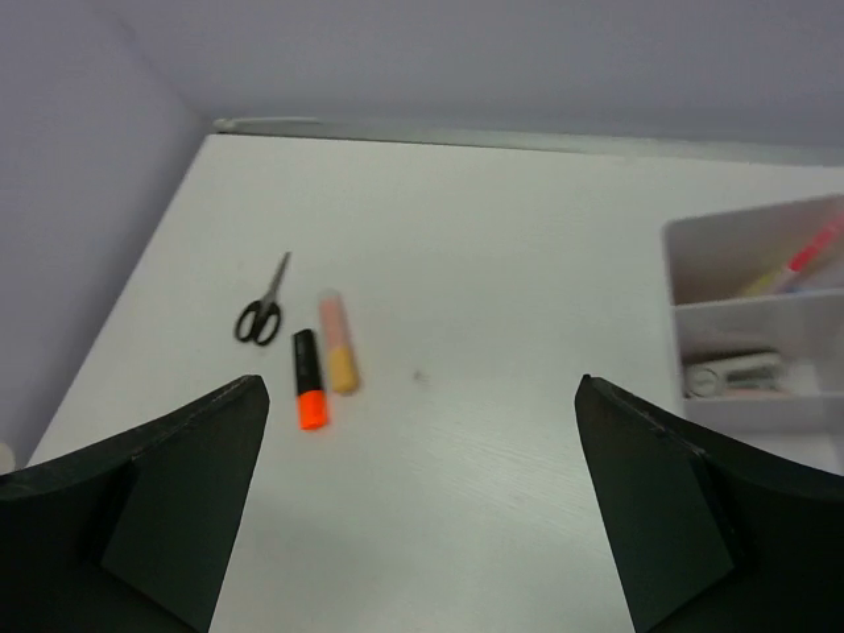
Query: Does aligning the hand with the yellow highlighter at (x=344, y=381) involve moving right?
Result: Nope
